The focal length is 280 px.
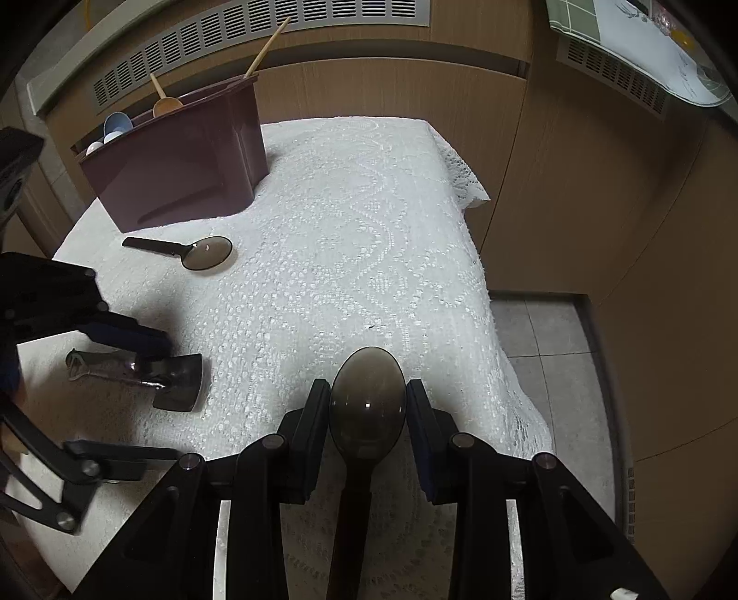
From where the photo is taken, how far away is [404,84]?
29.6 cm

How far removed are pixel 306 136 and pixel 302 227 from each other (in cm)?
18.4

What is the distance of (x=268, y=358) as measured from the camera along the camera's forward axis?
14.0cm

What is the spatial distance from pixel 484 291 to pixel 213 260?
18.3 cm

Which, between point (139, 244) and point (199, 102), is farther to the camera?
point (139, 244)

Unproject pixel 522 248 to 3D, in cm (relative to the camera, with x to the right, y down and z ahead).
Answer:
(34.1, -14.2, 54.3)

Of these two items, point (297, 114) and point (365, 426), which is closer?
point (365, 426)

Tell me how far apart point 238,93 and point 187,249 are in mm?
128

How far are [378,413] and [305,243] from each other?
12.5cm

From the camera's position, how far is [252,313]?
156mm

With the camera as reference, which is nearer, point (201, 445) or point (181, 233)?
point (201, 445)

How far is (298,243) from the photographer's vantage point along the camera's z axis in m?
0.18

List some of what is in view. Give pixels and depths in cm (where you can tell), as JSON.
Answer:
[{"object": "holder", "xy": [185, 157], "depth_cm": 15.8}, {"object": "brown see-through spoon", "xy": [368, 397]}, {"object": "white lace cloth", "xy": [360, 222]}]

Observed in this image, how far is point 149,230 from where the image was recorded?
8.33 inches

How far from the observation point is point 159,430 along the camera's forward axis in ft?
0.38

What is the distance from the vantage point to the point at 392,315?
0.15m

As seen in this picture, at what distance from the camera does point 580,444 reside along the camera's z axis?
533 millimetres

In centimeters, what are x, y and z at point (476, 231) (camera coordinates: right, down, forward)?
(21.8, -16.1, 51.8)
